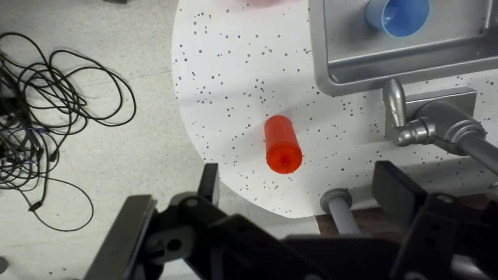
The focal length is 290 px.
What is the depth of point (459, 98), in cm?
31.4
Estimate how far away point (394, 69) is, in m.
0.339
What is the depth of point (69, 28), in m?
0.830
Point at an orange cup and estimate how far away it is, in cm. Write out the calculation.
Position in the image: (284, 154)
Edge pixels: (265, 145), (298, 143)
Span in pixels = √((298 - 265)² + (145 - 143)²) = 33 px
Real span ≈ 3.1 cm
Depth = focal length · real span / span in pixels = 290 · 3.1 / 33 = 27.2 cm
